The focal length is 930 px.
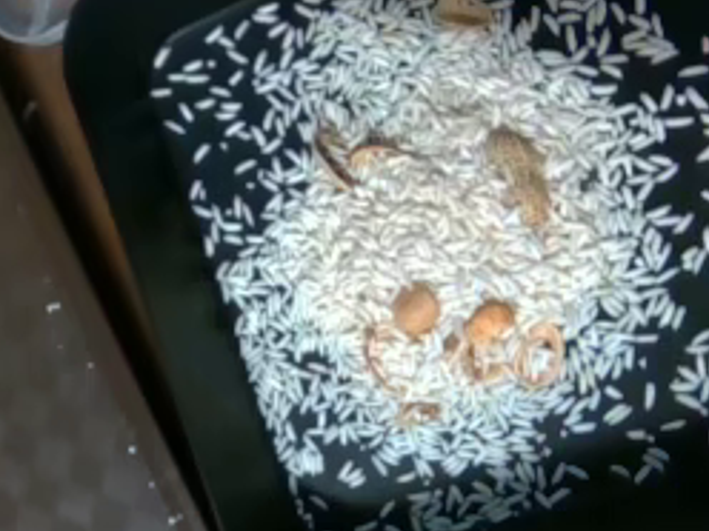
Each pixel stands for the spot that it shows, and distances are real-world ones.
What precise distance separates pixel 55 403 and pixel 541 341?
0.15 m

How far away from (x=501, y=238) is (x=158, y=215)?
9.8cm

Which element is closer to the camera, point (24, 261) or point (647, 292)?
point (647, 292)

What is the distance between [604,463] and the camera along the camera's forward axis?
26.3 cm

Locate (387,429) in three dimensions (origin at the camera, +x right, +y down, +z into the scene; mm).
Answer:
(9, 48, 271)

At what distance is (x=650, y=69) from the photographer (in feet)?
0.85

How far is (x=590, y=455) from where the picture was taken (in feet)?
0.86

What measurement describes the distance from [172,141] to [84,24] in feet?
0.16

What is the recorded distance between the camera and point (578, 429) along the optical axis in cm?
26.4

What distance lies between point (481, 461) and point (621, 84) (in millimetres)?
107

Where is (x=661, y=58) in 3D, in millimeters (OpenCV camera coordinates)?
(77, -53, 260)

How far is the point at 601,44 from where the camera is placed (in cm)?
26.2

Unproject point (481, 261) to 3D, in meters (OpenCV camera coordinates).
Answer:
(0.033, -0.001, 0.261)

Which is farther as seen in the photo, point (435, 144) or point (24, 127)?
point (24, 127)

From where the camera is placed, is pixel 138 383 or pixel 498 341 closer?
pixel 498 341

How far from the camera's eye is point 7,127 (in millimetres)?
285

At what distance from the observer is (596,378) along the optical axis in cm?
26.2

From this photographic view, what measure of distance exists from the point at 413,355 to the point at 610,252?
0.190 ft

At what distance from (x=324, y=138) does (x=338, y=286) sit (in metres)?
0.04

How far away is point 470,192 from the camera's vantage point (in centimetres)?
26.3

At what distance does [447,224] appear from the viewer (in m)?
0.26
